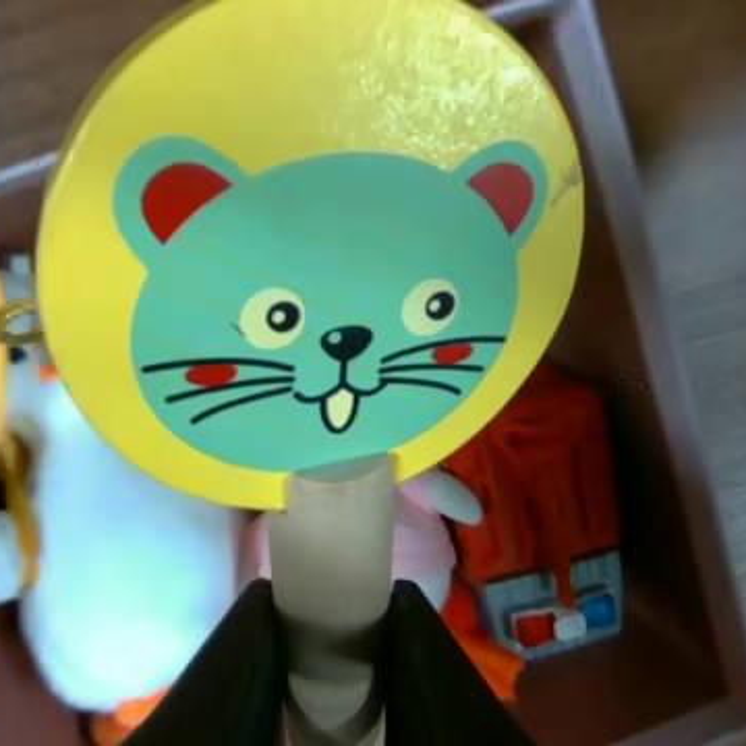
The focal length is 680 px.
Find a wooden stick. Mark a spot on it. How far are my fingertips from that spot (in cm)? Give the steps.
Where the fingertips would meet: pixel (333, 612), depth: about 9.5 cm
Wooden stick: pixel (330, 535), depth: about 7.8 cm
Forward = object depth - fingertip depth = 7.8 - 9.5 = -1.7 cm
Right of the fingertips: about 0.0 cm
Down from the fingertips: about -1.5 cm
Straight-line distance = sqrt(forward^2 + right^2 + down^2) = sqrt((-1.7)^2 + 0.0^2 + (-1.5)^2) = 2.3 cm
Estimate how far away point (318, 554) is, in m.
0.080
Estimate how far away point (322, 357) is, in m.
0.071
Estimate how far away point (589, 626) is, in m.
0.187
